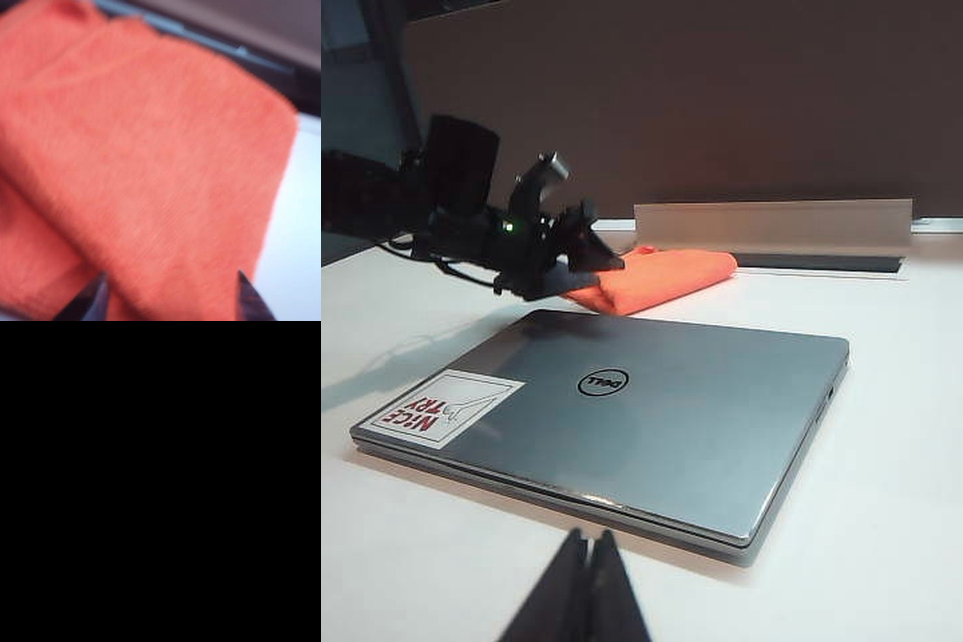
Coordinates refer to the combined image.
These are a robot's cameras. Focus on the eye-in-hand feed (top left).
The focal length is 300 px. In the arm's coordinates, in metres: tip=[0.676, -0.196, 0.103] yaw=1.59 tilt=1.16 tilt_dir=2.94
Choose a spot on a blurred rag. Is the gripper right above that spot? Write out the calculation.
Blurred rag: at (150, 154)
Going straight down, the gripper lands at: (140, 298)
Gap right in the picture ≈ -0.005 m, after correcting for the viewing angle (in raw pixels, the point is right of the landing spot)
Gap up in the picture ≈ 0.067 m
Picture right, in the arm's axes = (cos(yaw), sin(yaw)) = (cos(1.59), sin(1.59)) = (-0.019, 1.000)
Picture up, in the arm's axes = (-sin(yaw), cos(yaw)) = (-1.000, -0.019)
Move = gap right * picture right + gap up * picture up = -0.005 * (-0.019, 1.000) + 0.067 * (-1.000, -0.019) = (-0.067, -0.006) m
Goal = tip + move = (0.676, -0.196) + (-0.067, -0.006) = (0.609, -0.202) m
Length of the move = sqrt((-0.067)^2 + (-0.006)^2) = 0.067 m
Lined up (within 0.02 m)? 0.067 >= 0.02, so no
